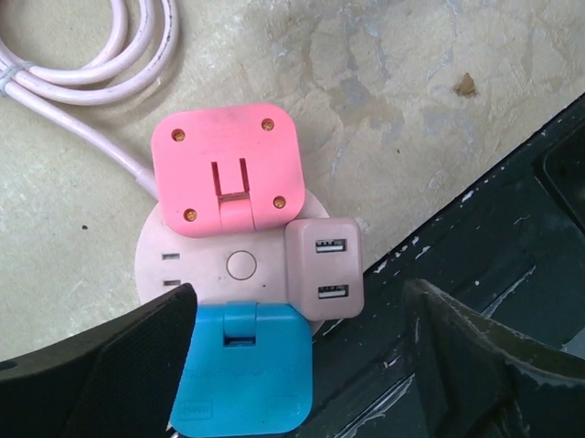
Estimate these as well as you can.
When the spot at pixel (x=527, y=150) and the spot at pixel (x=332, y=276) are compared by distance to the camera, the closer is the spot at pixel (x=332, y=276).
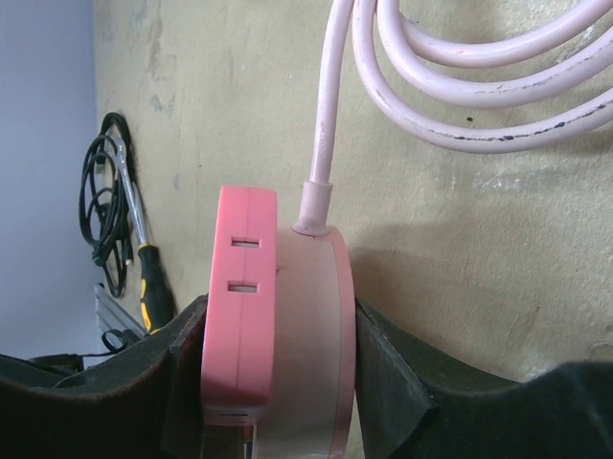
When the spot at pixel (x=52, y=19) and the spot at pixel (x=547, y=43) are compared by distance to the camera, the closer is the spot at pixel (x=547, y=43).
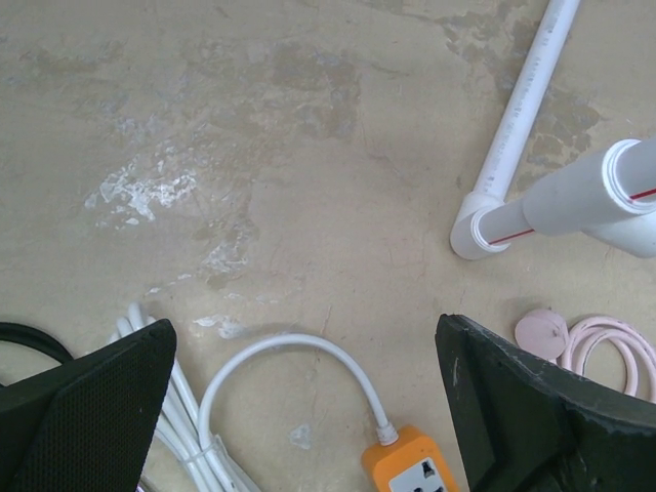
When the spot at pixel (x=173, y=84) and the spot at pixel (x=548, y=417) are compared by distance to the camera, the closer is the spot at pixel (x=548, y=417).
